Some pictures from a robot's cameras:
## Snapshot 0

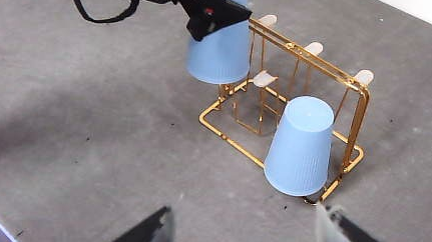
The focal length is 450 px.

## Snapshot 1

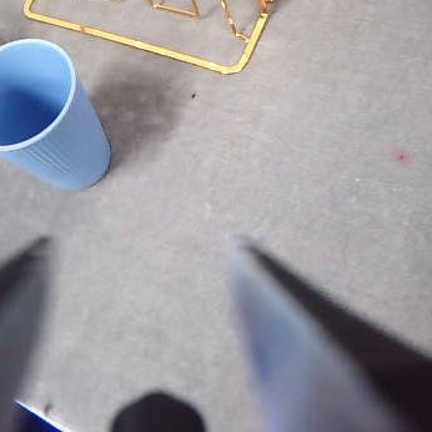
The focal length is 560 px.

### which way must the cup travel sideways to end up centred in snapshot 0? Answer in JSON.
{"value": "left"}

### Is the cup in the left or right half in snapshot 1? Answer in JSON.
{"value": "left"}

